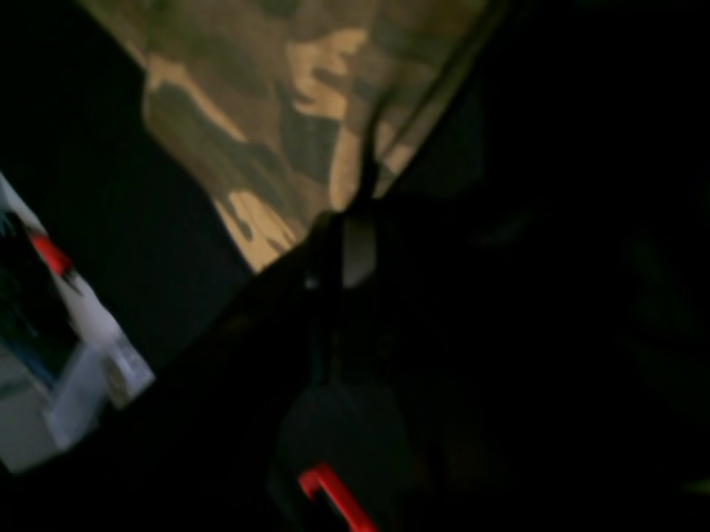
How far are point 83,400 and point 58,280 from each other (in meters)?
0.23

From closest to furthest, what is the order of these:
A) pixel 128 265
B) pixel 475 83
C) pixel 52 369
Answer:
pixel 475 83 < pixel 128 265 < pixel 52 369

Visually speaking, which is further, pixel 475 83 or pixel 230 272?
pixel 230 272

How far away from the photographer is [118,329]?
1.370ft

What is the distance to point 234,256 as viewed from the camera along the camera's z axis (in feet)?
0.60

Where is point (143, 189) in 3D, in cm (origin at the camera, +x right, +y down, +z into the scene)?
(-11.9, -4.3, 22.5)

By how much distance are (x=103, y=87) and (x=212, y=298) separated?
0.12 metres

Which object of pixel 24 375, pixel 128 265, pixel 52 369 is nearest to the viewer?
pixel 128 265

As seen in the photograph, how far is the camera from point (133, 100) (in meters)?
0.19

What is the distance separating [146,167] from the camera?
0.21 m

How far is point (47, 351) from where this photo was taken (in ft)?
1.65

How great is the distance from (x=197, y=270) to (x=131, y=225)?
3.07 inches

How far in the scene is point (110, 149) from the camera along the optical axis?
0.23 meters

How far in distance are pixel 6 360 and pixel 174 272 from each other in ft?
3.27

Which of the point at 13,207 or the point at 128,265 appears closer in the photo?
the point at 128,265

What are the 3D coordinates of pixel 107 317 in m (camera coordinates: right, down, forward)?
(-0.267, 0.056, 0.429)

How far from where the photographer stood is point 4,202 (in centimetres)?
52.6

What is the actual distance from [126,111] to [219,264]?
9.0cm

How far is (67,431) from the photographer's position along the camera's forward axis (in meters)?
0.33

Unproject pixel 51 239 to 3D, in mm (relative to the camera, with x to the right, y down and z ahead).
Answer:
(-323, -28, 423)

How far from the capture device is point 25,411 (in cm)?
121.7

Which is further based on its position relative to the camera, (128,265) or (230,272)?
(128,265)

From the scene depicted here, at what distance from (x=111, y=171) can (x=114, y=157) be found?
0.01 metres
